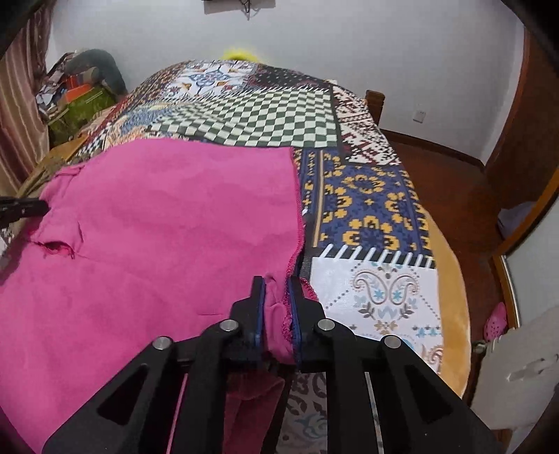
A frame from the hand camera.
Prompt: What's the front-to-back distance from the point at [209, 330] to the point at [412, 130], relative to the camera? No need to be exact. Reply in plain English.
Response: Seen from the camera, the point at [412, 130] lies further off than the point at [209, 330] by about 115 centimeters.

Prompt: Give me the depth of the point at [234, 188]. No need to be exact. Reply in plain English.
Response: In this image, the depth of the point at [234, 188] is roughly 18 centimeters.

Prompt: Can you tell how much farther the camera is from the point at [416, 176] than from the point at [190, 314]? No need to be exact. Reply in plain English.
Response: From the viewpoint, the point at [416, 176] is farther than the point at [190, 314] by approximately 100 centimeters.

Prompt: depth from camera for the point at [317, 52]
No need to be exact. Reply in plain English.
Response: Measured from the camera, the point at [317, 52] is 92 centimeters away.

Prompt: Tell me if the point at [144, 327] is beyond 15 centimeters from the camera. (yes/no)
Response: No.

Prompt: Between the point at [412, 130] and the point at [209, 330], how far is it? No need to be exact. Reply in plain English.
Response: The real-world distance between the point at [209, 330] and the point at [412, 130] is approximately 176 centimeters.

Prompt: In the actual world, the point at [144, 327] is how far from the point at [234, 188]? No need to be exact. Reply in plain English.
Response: The Euclidean distance from the point at [144, 327] to the point at [234, 188] measures 13 centimeters.

